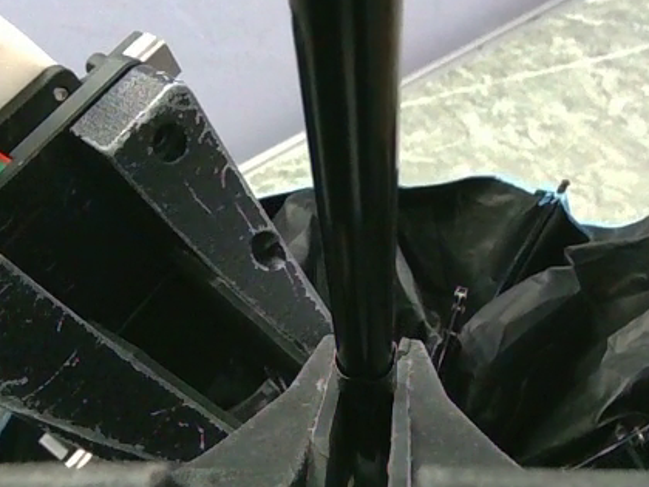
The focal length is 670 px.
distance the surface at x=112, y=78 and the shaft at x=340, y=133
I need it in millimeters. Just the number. 77
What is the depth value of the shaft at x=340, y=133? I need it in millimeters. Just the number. 71
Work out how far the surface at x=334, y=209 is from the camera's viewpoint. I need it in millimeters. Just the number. 81
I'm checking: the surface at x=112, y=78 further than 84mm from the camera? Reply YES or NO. YES
